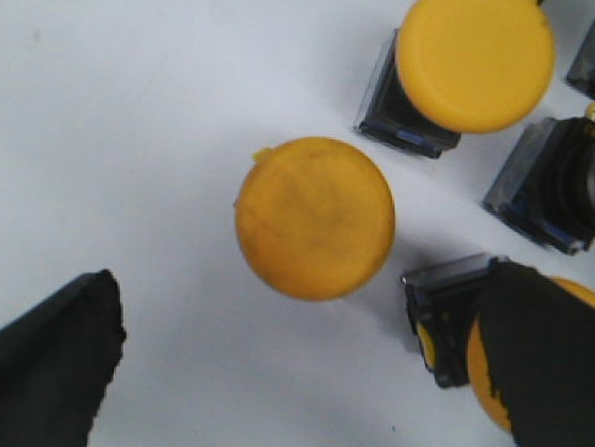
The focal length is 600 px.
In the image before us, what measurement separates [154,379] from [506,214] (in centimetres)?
13.4

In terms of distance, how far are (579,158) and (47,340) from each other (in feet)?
0.488

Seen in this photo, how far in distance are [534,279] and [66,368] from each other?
77 millimetres

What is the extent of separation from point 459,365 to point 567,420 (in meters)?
0.092

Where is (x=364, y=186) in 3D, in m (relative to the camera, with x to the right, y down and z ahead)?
(0.016, -0.009, 0.142)

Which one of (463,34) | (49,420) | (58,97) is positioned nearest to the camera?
(49,420)

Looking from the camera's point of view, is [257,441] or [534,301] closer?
[534,301]

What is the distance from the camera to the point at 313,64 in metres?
0.215

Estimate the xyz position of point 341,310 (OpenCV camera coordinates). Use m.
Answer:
(0.016, 0.031, 0.219)

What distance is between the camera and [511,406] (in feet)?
0.355

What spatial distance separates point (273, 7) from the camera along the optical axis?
0.214 meters

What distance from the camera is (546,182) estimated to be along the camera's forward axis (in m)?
0.185

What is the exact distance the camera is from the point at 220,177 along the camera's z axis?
21.5cm

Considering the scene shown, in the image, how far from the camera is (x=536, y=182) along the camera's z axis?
0.622ft

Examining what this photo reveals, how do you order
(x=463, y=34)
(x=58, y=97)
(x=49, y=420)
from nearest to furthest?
(x=49, y=420) → (x=463, y=34) → (x=58, y=97)

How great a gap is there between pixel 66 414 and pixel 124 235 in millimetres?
125

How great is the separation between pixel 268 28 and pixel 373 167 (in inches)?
3.74

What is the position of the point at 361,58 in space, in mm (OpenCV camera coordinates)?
(23, -61, 216)

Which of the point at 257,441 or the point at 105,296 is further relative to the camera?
the point at 257,441

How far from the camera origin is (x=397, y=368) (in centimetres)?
22.1

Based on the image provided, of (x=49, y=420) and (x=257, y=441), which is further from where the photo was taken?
(x=257, y=441)

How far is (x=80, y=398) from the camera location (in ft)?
0.322

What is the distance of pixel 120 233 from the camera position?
0.213 m
